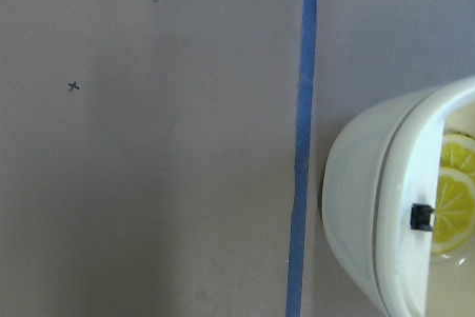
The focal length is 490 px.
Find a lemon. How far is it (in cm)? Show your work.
Pixel: (458, 198)
Edge pixels: (454, 247), (461, 172)
Span in the image = √((461 - 454)² + (247 - 172)²) = 75 px
True span ≈ 5.3 cm
Distance from the camera = focal length · true span / span in the image = 490 · 5.3 / 75 = 34.6 cm
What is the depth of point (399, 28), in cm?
34.4
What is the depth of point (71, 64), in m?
0.36
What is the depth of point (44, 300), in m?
0.36
